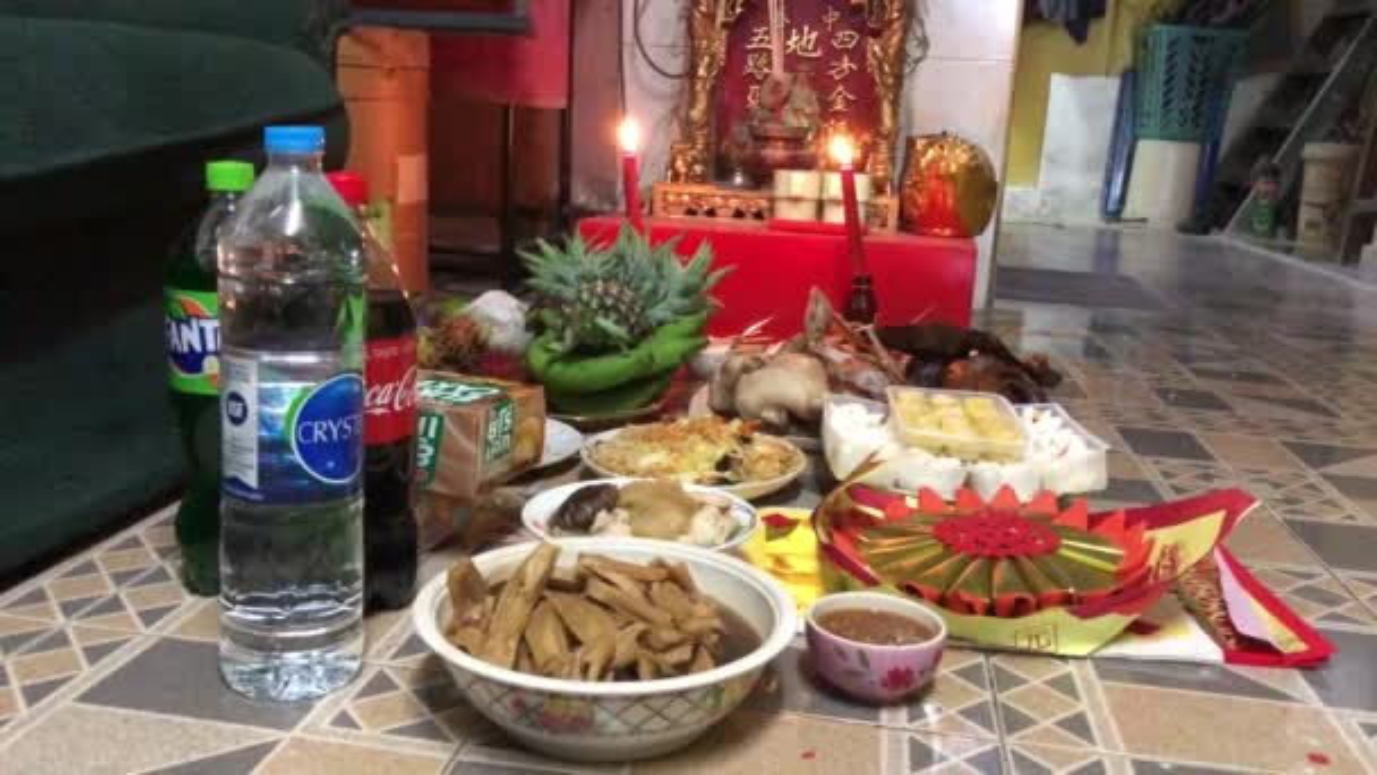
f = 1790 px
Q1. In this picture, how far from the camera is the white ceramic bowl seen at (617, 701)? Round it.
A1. 94 centimetres.

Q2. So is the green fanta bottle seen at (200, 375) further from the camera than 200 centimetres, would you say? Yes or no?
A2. No.

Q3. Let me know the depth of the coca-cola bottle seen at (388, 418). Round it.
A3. 111 centimetres.

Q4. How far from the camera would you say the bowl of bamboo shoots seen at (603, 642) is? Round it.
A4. 98 centimetres.

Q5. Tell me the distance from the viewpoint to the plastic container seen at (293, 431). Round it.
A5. 100 centimetres.

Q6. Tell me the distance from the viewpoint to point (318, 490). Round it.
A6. 101 centimetres.

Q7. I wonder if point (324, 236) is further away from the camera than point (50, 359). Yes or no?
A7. No.

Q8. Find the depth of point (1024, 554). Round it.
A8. 115 centimetres.

